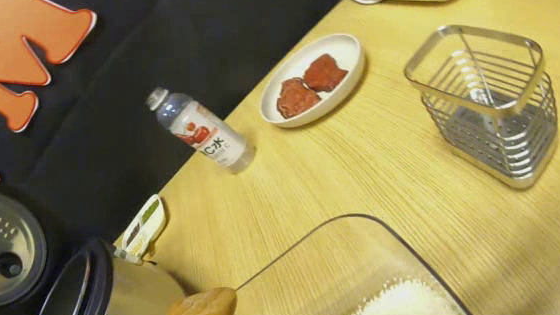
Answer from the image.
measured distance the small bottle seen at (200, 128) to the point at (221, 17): 35 cm.
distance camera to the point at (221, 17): 64 cm.
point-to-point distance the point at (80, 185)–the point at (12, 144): 22 cm.
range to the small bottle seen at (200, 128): 47 cm.
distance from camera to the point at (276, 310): 28 cm.
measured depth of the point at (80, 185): 71 cm.
